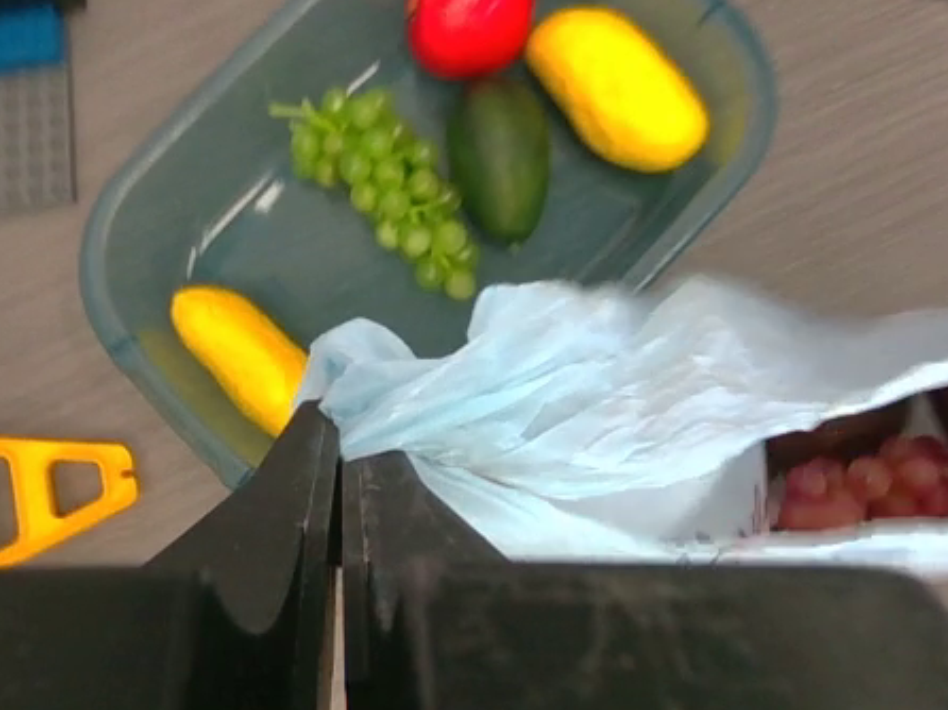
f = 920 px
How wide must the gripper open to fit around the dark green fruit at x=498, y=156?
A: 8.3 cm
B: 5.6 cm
B
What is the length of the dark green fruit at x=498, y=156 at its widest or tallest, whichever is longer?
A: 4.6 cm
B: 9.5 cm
B
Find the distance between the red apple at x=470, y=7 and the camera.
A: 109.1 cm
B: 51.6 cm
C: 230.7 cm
B
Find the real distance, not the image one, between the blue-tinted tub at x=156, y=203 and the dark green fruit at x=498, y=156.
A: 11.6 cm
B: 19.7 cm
B
